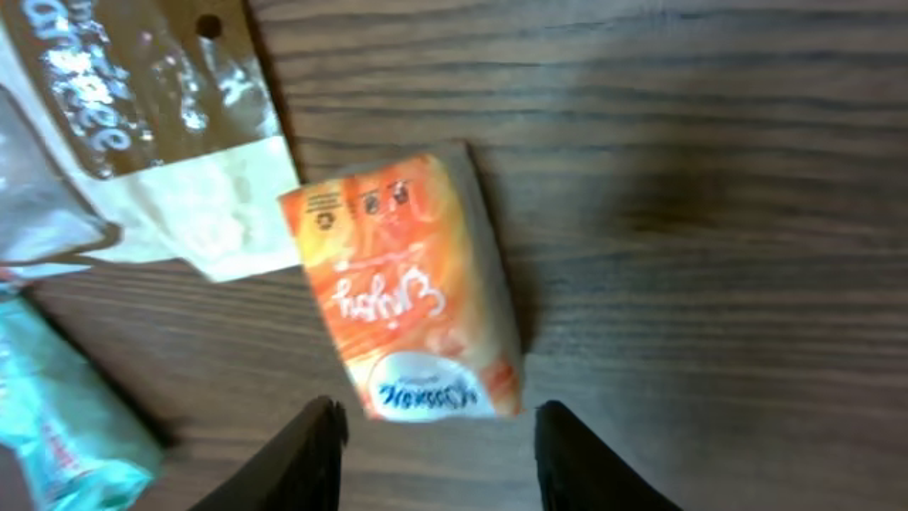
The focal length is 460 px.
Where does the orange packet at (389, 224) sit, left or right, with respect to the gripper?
left
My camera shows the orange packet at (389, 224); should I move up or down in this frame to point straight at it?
up
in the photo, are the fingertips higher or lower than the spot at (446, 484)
higher
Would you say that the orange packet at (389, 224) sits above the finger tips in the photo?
yes
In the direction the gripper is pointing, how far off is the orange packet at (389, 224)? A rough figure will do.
roughly 3 centimetres
